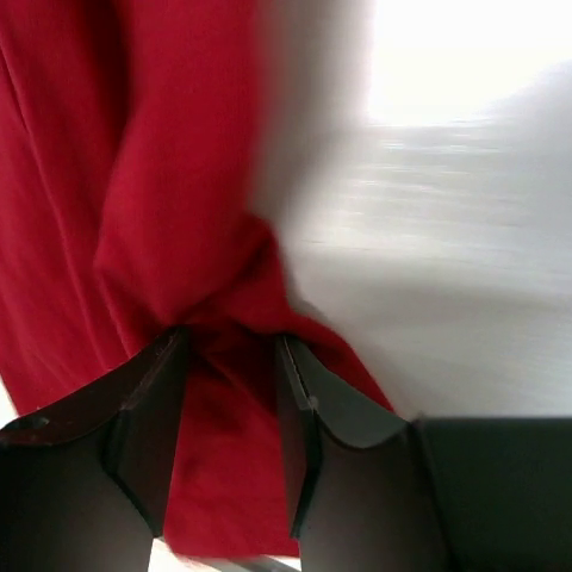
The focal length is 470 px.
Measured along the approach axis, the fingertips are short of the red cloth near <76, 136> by 4.5 cm.
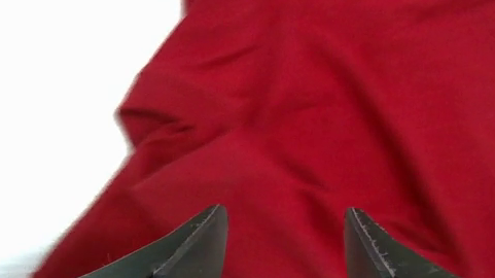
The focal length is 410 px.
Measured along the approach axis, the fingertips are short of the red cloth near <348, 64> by 14.8 cm.
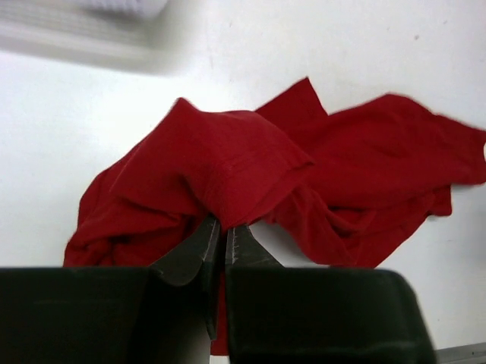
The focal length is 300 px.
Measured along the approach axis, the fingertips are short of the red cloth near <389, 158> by 20.7 cm.
